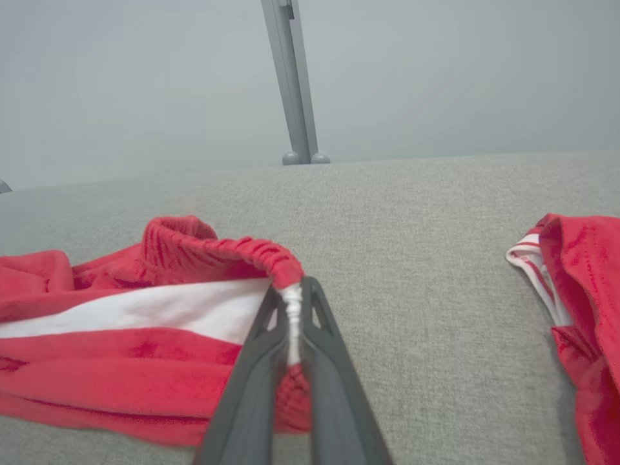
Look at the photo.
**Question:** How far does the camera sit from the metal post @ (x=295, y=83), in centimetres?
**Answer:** 61.2 cm

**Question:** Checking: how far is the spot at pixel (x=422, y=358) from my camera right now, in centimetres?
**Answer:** 15.9 cm

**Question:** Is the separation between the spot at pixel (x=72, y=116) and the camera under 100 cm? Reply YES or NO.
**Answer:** YES

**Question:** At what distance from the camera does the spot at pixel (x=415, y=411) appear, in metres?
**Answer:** 0.140 m

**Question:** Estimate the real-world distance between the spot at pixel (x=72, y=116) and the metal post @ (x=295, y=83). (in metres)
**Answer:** 0.563 m

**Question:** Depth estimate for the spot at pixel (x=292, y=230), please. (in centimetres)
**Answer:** 25.7 cm

